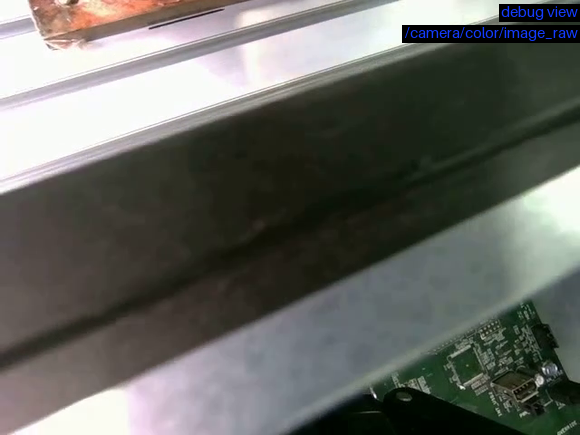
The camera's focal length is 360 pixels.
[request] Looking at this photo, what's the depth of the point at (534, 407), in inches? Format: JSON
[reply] {"result_in": 7.0}
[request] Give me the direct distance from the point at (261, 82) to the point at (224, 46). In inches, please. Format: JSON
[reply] {"result_in": 1.2}
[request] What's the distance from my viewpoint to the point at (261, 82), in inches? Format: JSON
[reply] {"result_in": 8.1}
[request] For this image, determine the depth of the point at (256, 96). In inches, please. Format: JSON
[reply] {"result_in": 8.1}
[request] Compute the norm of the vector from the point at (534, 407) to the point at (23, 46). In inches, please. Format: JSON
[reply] {"result_in": 12.6}
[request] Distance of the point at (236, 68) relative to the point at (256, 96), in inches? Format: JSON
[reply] {"result_in": 0.8}
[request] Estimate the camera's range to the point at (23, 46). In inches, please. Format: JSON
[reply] {"result_in": 7.3}
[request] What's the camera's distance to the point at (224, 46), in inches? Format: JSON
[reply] {"result_in": 8.1}
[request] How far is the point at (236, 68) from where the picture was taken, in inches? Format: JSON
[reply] {"result_in": 8.1}
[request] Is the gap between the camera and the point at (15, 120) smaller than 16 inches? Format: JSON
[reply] {"result": true}
